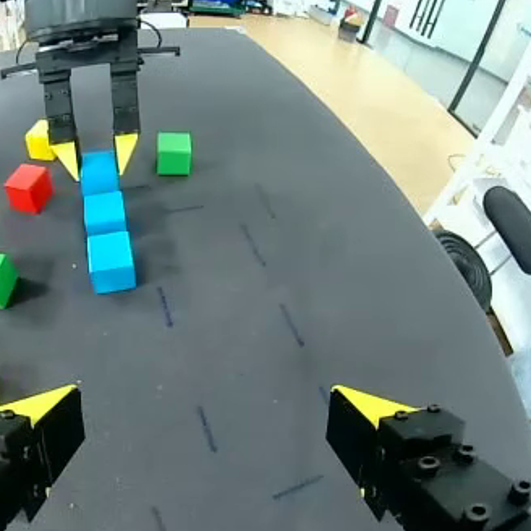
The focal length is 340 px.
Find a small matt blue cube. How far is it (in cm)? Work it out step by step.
Position in the image: (112, 266)
Edges: (106, 235), (115, 291)
Size in the image = sqrt((115 - 106)^2 + (291 - 235)^2) = 57 px
True size ≈ 3.9 cm
Depth = focal length * true size / size in the image = 340 * 3.9 / 57 = 23.3 cm
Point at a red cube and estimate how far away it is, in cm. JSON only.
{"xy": [29, 186], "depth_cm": 24.7}
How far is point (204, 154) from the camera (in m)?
0.339
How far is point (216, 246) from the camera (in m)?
0.273
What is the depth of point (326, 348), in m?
0.235
